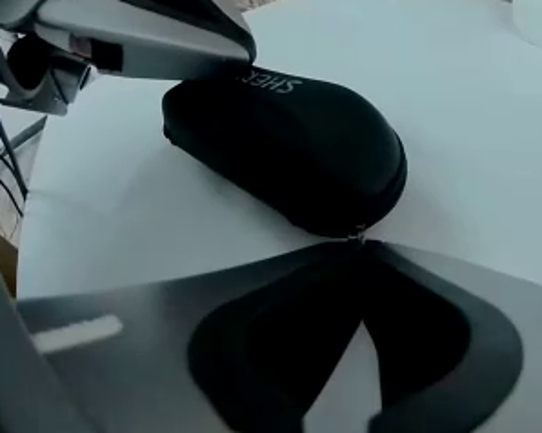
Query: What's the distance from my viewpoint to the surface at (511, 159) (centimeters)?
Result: 11.7 cm
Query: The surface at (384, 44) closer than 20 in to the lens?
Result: yes
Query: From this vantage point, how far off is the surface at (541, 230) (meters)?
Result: 0.096 m
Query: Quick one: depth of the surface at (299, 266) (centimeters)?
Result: 9.8 cm
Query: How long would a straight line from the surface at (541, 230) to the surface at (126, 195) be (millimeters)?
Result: 258 mm
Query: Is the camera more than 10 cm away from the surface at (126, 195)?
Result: yes
